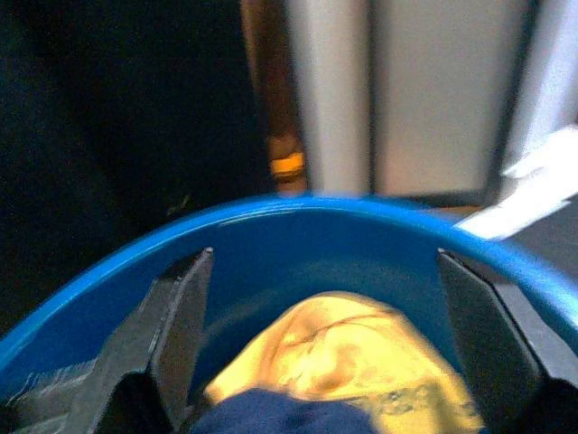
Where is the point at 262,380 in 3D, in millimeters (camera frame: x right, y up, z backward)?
(-17, -107, -235)

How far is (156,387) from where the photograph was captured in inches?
2.71

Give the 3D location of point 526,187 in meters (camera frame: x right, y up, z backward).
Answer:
(0.606, 0.066, -0.931)

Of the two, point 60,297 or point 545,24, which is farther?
point 545,24

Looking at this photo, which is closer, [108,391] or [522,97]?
[108,391]

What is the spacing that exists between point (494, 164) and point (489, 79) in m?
0.207

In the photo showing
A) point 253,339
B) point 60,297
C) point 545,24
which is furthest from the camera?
point 545,24

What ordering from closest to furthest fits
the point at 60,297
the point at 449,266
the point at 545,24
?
the point at 449,266 → the point at 60,297 → the point at 545,24

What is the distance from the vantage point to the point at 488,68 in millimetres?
809

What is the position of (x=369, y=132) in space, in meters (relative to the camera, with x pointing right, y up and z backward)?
(0.180, 0.181, -0.821)

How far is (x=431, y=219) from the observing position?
0.223m

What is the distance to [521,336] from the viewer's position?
7.3 cm

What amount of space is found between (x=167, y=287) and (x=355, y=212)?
6.69 inches

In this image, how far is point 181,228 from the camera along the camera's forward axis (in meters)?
0.235

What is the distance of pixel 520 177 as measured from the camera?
911 mm

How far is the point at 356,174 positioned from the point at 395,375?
2.174ft

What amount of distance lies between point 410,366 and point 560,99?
0.900 metres

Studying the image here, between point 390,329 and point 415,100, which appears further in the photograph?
point 415,100

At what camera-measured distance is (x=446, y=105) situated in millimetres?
842

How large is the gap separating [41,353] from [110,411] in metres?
0.165

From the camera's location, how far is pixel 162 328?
0.075 m

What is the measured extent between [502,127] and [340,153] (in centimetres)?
39.4

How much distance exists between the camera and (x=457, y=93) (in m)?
0.830
